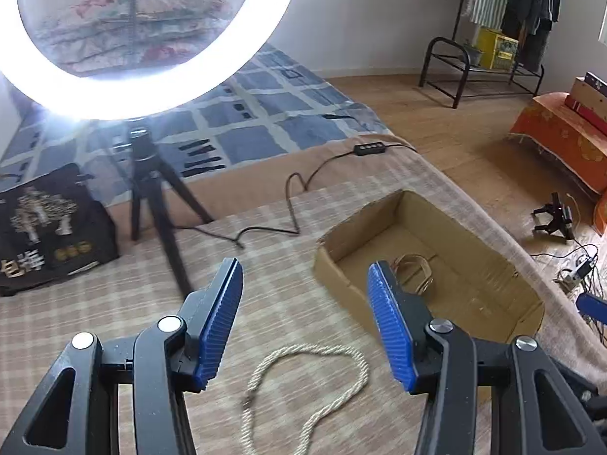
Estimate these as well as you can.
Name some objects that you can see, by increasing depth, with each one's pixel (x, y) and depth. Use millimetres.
- cardboard box: [474, 287]; 346 mm
- yellow box: [500, 51]; 1614 mm

